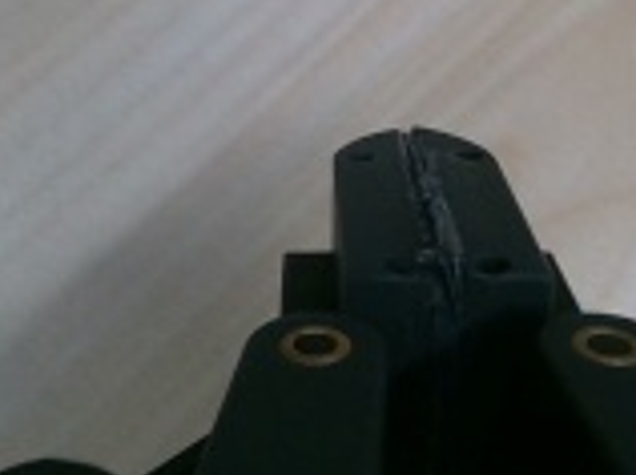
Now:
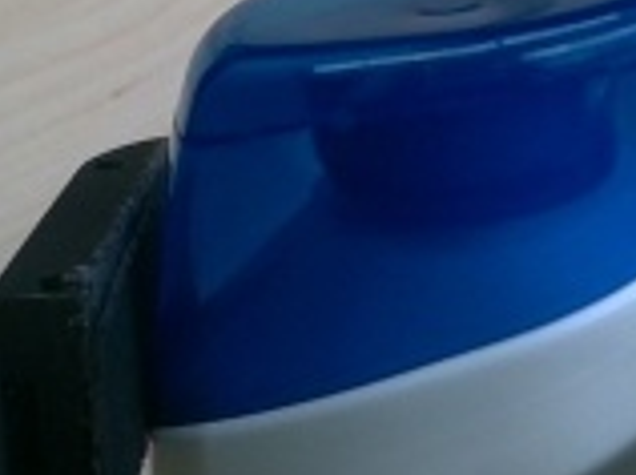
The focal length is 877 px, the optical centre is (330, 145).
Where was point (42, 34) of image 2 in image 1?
out of view
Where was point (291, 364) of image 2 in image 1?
moved
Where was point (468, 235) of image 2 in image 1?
moved
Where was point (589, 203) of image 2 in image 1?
moved
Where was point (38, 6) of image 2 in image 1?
out of view
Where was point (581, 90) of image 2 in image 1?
moved
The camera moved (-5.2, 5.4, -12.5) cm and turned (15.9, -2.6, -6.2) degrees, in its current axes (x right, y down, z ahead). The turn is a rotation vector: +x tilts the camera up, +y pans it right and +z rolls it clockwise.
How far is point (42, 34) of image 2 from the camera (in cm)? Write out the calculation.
Same point in image 1: out of view, so can't triangulate
Depth ≈ 24.5 cm
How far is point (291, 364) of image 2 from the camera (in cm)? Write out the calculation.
Same point in image 1: it moved, so can't triangulate
Depth ≈ 7.5 cm
